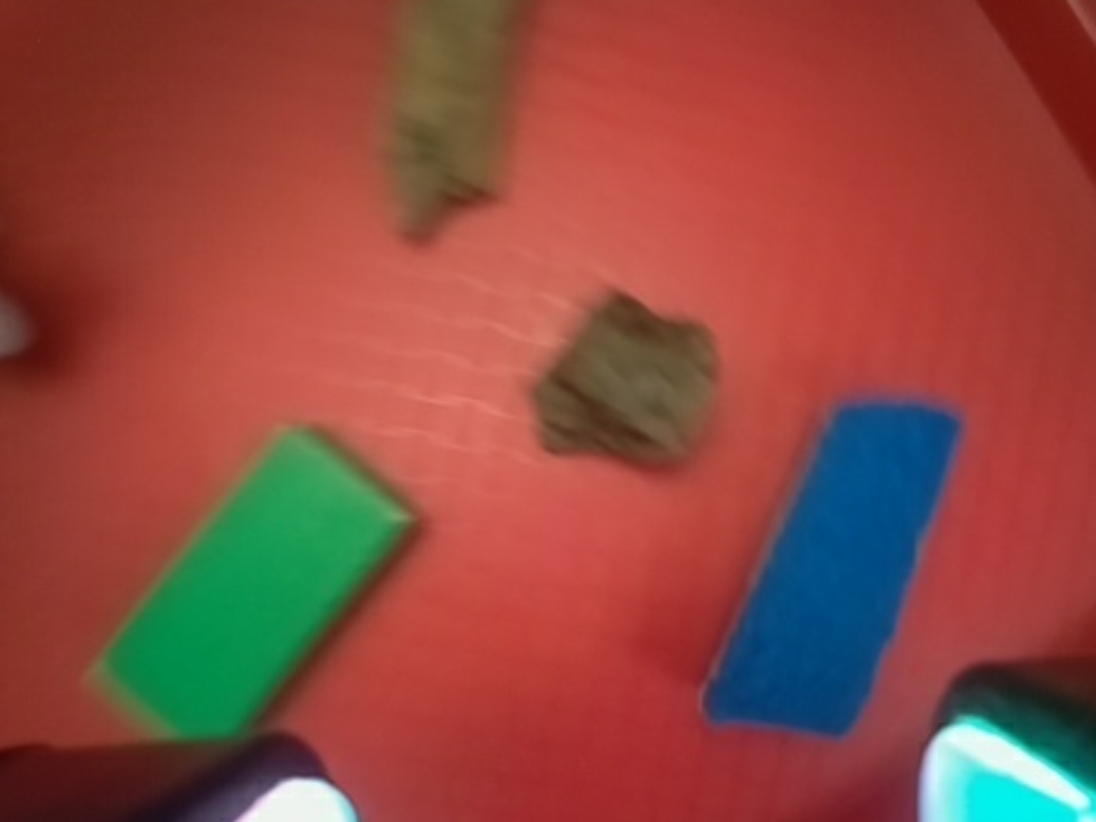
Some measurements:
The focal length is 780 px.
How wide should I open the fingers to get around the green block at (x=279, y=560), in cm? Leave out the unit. 3.2
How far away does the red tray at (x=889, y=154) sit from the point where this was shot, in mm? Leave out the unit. 167
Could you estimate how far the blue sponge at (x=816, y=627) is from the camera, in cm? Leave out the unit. 15.2
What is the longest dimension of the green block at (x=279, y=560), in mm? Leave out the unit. 65
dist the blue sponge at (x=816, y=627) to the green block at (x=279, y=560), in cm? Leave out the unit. 10.6
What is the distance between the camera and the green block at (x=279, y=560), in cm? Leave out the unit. 15.2
